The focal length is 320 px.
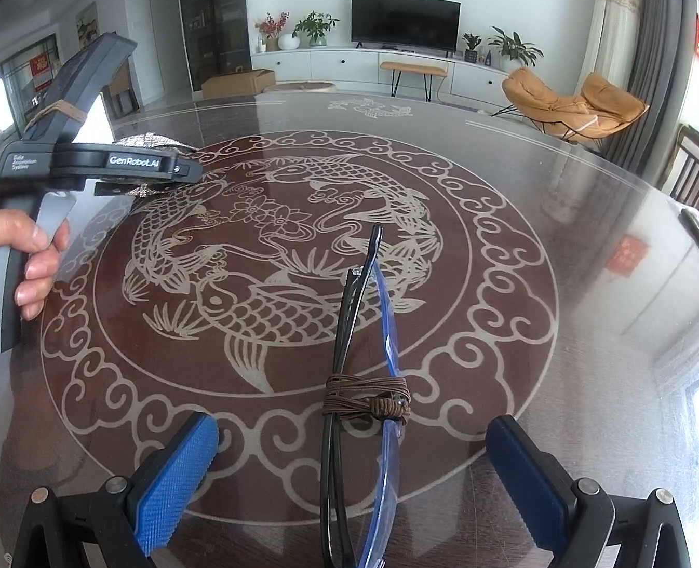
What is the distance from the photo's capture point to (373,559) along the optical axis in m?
0.075

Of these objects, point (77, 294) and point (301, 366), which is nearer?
point (301, 366)

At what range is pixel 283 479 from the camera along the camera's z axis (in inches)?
3.78

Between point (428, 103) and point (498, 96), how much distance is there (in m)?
2.322

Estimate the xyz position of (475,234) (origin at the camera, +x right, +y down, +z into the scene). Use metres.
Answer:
(0.080, -0.033, 0.191)

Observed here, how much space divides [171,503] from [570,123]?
1906 millimetres

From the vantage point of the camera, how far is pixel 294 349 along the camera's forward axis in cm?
13.4

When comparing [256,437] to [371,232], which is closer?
[256,437]

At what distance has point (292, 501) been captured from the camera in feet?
0.296

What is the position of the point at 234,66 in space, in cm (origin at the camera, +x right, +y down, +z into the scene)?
(-111.0, -220.0, 249.5)

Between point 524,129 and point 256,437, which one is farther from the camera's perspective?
point 524,129

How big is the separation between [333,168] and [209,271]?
134 mm

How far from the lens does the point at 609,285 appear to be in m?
0.166

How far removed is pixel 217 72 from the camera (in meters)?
2.562

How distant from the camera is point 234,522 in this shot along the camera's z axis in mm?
83

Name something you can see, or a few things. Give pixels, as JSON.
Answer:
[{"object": "folded glasses", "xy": [360, 487]}]

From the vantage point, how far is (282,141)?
29.5 centimetres

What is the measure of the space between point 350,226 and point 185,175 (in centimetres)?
14.3
